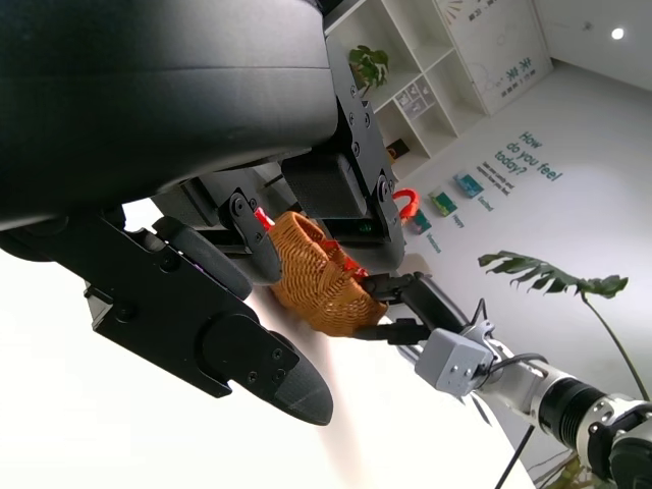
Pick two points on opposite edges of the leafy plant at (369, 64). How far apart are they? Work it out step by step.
True size ≈ 37.6 cm
Edges: (363, 44), (377, 86)
Size in pixels = √((377 − 363)² + (86 − 44)²) = 44 px
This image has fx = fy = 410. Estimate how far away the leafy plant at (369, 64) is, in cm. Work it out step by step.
Depth = focal length × true size / size in pixels = 410 × 37.6 / 44 = 350.4 cm
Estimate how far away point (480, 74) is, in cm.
362.3
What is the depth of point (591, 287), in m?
1.714
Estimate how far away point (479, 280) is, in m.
3.029
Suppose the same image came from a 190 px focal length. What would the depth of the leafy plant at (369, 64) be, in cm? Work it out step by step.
Depth = focal length × true size / size in pixels = 190 × 37.6 / 44 = 162.4 cm
